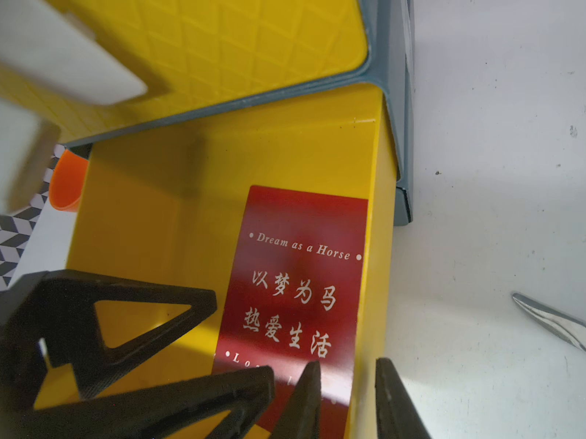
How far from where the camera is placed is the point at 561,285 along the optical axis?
150 mm

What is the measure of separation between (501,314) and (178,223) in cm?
26.1

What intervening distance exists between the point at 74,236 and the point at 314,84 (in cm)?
18.2

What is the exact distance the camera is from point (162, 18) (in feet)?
0.246

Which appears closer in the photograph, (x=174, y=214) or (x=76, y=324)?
(x=76, y=324)

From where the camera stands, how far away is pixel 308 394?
0.072 metres

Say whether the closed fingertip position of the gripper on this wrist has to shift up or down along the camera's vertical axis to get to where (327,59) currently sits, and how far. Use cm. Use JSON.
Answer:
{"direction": "up", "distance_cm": 9.4}

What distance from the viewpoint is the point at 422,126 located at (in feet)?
0.763

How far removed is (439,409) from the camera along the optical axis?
6.45 inches

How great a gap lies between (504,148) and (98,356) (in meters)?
0.319

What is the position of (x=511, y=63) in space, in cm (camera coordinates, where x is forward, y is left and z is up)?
(21.3, -21.0, 14.1)

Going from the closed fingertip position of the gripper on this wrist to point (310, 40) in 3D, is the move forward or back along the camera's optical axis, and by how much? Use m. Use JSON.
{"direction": "back", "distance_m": 0.027}

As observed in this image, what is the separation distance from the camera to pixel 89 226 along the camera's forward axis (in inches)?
7.12

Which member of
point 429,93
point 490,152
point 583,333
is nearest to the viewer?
point 583,333

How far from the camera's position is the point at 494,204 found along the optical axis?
18.5cm

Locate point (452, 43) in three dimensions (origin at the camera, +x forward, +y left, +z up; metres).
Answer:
(0.246, -0.171, 0.176)

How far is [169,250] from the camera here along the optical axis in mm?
215

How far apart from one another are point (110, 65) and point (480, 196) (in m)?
0.242

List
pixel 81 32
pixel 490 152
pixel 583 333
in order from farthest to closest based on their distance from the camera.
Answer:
1. pixel 490 152
2. pixel 583 333
3. pixel 81 32

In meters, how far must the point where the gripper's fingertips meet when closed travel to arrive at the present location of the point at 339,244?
0.062

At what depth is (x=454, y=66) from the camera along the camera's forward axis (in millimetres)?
237

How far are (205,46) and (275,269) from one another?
4.50 inches

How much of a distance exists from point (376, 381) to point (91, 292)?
0.473 ft

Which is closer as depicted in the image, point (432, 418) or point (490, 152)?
point (432, 418)

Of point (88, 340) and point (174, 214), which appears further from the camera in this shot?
point (174, 214)

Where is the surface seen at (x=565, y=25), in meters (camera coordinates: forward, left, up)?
(0.202, -0.256, 0.172)

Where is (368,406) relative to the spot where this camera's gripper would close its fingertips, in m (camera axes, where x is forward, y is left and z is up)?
(0.003, -0.013, -0.017)
